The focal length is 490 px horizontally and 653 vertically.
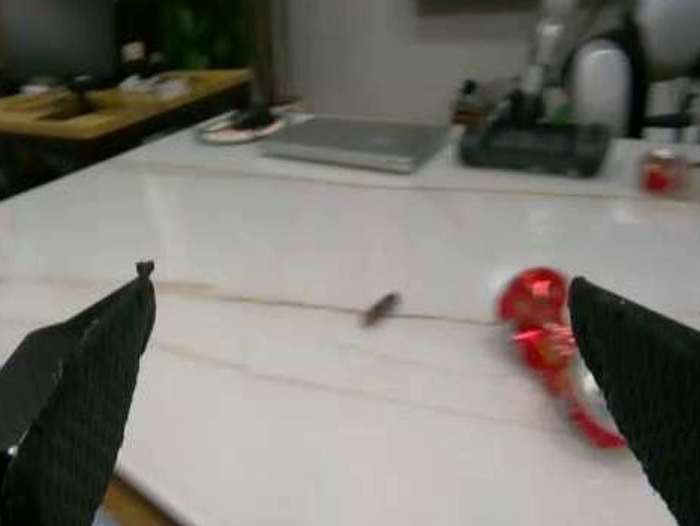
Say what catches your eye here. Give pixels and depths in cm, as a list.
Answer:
- crushed red can (555, 348): 36.1 cm

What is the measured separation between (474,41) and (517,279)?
7.581ft

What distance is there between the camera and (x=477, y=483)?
0.301 meters

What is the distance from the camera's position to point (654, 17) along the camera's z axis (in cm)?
87.8

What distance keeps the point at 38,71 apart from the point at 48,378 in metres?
1.756

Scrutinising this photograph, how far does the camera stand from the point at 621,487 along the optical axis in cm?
29.5

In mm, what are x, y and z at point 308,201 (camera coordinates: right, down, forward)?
(-62, -66, 698)

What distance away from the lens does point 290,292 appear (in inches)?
19.66

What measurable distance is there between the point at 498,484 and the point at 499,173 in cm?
48.9

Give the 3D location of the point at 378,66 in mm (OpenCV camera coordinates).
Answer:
(155, -838, 2817)

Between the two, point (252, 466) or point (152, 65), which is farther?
point (152, 65)

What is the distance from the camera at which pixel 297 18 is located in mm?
3024

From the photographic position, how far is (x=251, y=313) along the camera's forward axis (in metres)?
0.473

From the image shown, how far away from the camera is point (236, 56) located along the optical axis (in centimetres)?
285.7

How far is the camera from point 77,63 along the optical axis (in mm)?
1421

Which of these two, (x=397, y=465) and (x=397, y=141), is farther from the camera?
(x=397, y=141)

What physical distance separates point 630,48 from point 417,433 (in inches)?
31.94

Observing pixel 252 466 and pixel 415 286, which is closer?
pixel 252 466
